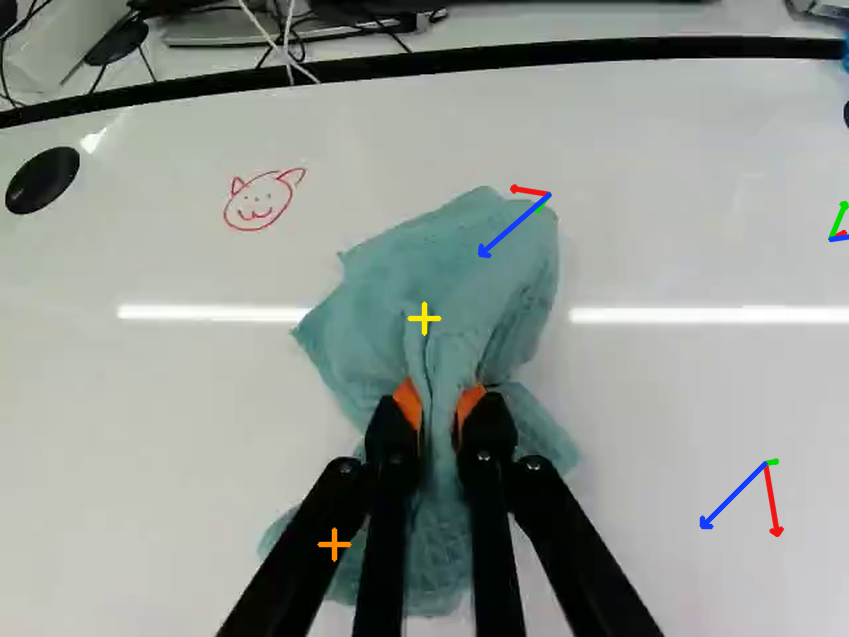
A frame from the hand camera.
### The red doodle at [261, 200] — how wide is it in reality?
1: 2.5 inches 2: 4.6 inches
1

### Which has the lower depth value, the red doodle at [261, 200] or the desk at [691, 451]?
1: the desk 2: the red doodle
1

